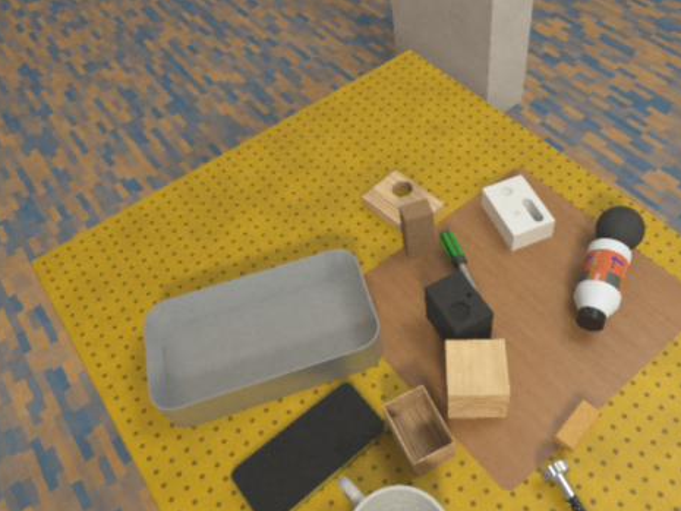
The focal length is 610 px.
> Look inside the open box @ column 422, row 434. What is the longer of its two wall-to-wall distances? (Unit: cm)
6.4
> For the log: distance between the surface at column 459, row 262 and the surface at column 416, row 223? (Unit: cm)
7.5
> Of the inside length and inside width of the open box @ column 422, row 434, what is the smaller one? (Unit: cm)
4.3
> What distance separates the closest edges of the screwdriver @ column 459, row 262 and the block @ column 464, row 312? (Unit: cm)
1.1
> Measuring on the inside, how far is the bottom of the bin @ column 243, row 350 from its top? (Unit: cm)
4.8
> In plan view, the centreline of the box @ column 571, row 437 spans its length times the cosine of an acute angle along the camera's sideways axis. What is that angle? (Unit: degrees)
44
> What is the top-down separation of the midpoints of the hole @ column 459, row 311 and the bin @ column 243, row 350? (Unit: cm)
21.9
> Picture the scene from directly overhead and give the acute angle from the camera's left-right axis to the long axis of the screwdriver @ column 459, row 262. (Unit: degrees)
74
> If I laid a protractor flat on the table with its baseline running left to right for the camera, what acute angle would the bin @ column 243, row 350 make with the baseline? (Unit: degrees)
15
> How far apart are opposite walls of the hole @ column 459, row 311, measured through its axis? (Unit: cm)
2.3
